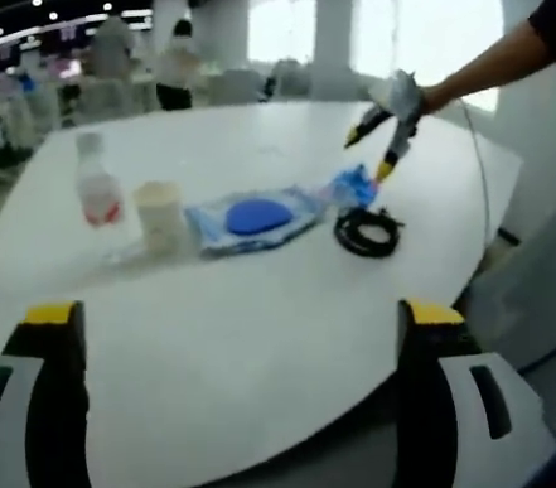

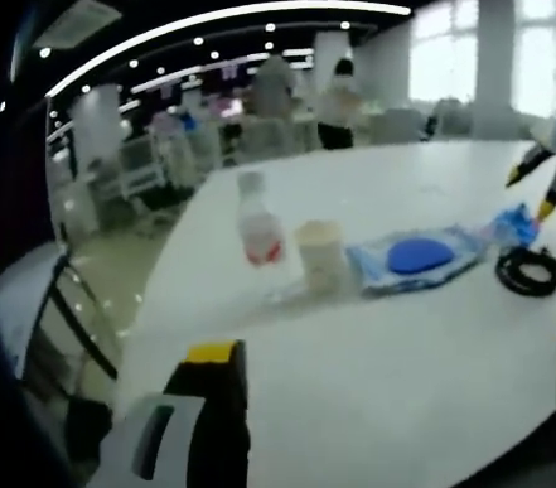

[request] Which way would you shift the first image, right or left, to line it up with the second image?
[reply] right
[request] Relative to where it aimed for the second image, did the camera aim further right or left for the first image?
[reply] right
